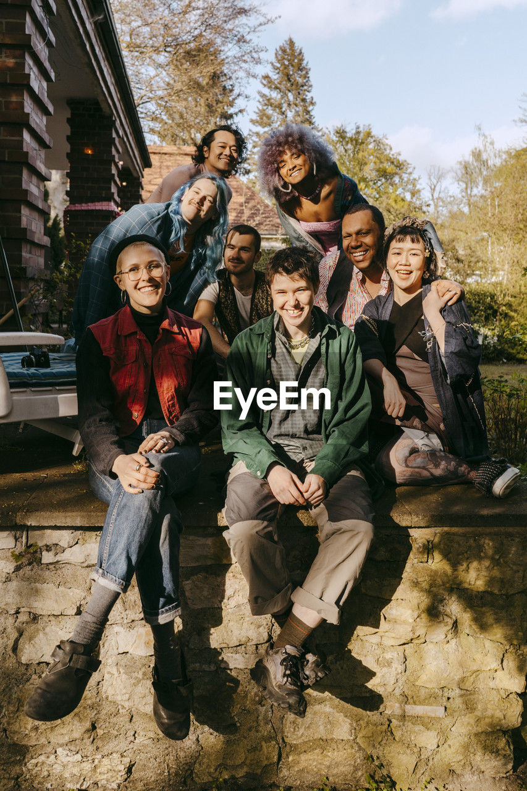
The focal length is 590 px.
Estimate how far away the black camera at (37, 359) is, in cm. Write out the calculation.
Edges: (21, 358), (49, 358)
Real span ≈ 14.4 cm
Span in pixels = 49 - 21 = 28 px
Depth = focal length × real span / span in pixels = 590 × 14.4 / 28 = 303.4 cm
